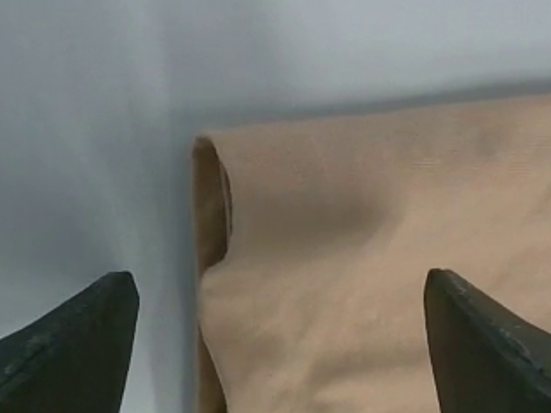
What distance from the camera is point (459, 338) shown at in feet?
0.40

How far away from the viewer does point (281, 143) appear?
149 millimetres

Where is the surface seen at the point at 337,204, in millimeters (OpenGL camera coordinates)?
(15, 1, -164)

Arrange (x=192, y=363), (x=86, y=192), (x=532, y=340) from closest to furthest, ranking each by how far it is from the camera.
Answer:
(x=532, y=340)
(x=86, y=192)
(x=192, y=363)

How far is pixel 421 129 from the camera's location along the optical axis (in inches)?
6.69

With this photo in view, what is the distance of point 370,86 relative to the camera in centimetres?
16.8

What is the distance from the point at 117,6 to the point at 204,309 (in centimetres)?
6.9

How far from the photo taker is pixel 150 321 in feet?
0.53

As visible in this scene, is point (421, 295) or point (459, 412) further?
point (421, 295)

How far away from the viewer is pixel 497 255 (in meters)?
0.20

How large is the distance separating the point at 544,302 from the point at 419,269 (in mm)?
54

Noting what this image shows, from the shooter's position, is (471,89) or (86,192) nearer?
(86,192)

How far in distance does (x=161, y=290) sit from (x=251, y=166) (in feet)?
0.12

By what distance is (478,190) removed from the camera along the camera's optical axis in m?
0.18

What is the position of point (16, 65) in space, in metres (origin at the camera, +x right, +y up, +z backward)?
(-0.051, 0.028, -0.133)

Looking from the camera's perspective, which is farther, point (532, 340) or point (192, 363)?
point (192, 363)

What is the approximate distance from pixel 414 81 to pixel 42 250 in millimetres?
99

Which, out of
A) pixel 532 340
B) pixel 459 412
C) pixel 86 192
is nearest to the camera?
pixel 532 340

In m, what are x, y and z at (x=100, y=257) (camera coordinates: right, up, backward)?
(-0.039, -0.011, -0.151)

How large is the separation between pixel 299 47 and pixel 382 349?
0.281 ft

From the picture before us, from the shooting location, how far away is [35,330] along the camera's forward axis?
0.11 metres

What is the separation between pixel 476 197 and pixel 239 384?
80 millimetres

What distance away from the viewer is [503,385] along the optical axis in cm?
9.7
